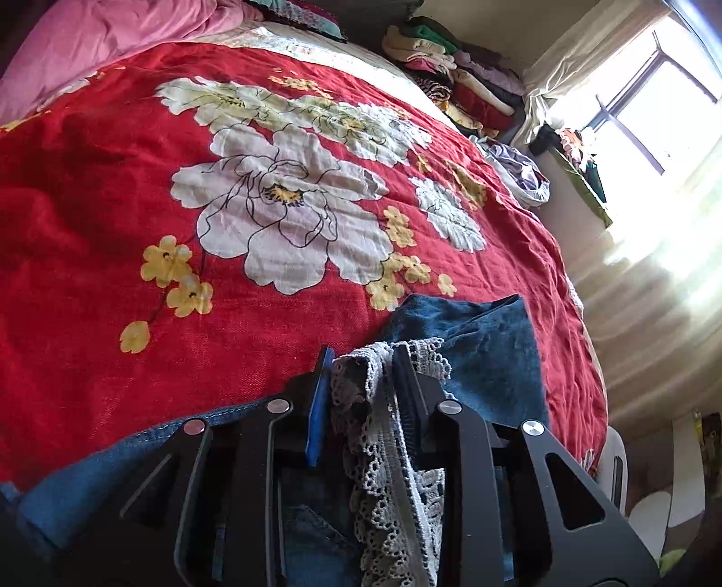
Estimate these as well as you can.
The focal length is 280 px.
**Question:** Going by depth from the camera, is the point at column 444, row 297 the nearer one relative to the point at column 332, row 454?
**Answer:** Nope

**Question:** Which is closer to where the photo was taken from, the point at column 282, row 379 or the point at column 571, row 125?
**Answer:** point at column 282, row 379

**Question:** Please verify whether the lens is less than 20 centimetres from the point at column 322, row 87.
**Answer:** Nope

**Question:** Range to the point at column 517, row 175, in cm? Number only.
**Answer:** 130.3

